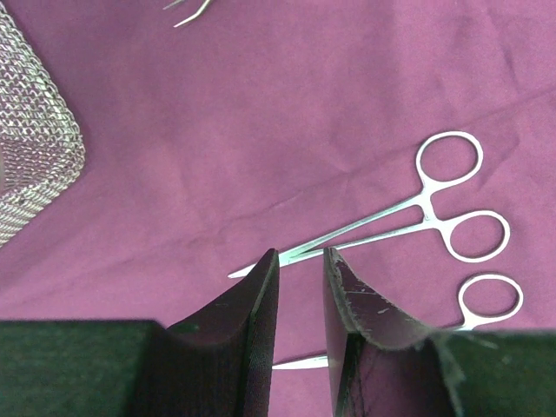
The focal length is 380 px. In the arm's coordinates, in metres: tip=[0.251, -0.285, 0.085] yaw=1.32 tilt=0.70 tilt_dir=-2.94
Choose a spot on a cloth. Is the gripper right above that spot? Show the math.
Cloth: at (260, 112)
Going straight down, the gripper lands at: (341, 215)
Gap right in the picture ~ -0.047 m
Gap up in the picture ~ 0.055 m
Picture right, in the arm's axes = (cos(yaw), sin(yaw)) = (cos(1.32), sin(1.32)) = (0.248, 0.969)
Picture up, in the arm's axes = (-sin(yaw), cos(yaw)) = (-0.969, 0.248)
Move = gap right * picture right + gap up * picture up = -0.047 * (0.248, 0.969) + 0.055 * (-0.969, 0.248) = (-0.065, -0.032) m
Goal = tip + move = (0.251, -0.285) + (-0.065, -0.032) = (0.186, -0.317) m
Distance to move = sqrt((-0.065)**2 + (-0.032)**2) = 0.072 m
Lined up (within 0.02 m)? 0.072 >= 0.02, so no
